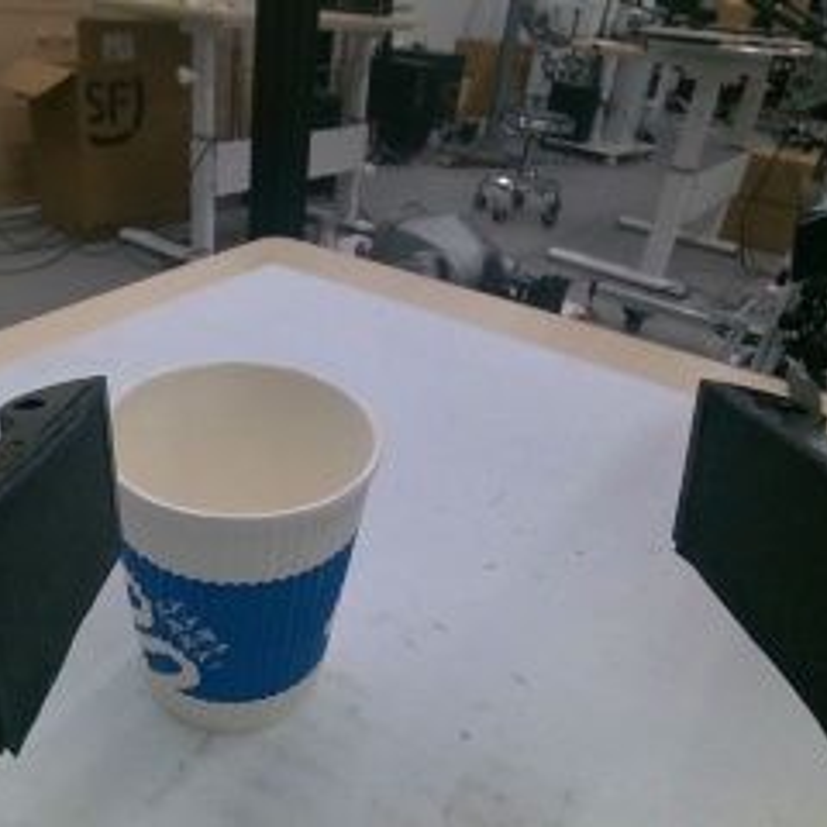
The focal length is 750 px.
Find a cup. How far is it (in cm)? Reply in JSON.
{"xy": [246, 453], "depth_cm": 24.0}
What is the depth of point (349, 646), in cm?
25.9
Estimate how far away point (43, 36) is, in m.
2.58
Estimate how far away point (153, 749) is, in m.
0.22
